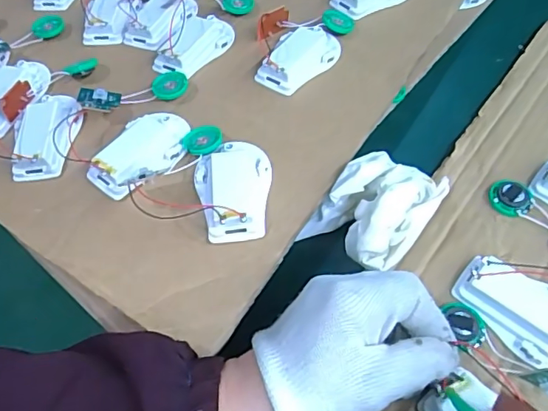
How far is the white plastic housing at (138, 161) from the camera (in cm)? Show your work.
Opposite edges: (103, 192), (180, 116)
Real span ≈ 8.0 cm
Apparent span = √((180 - 103)² + (192 - 116)²) = 108 px
Focal length ≈ 510 px
Depth = focal length · real span / apparent span = 510 · 8.0 / 108 = 37.8 cm
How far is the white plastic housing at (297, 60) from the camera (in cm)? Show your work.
Opposite edges: (259, 84), (332, 35)
Real span ≈ 7.3 cm
Apparent span = √((332 - 259)² + (84 - 35)²) = 88 px
Depth = focal length · real span / apparent span = 510 · 7.3 / 88 = 42.3 cm
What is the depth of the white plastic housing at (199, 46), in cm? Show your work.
Opposite edges: (213, 15), (163, 73)
Real span ≈ 6.6 cm
Apparent span = √((213 - 163)² + (73 - 15)²) = 77 px
Depth = focal length · real span / apparent span = 510 · 6.6 / 77 = 43.7 cm
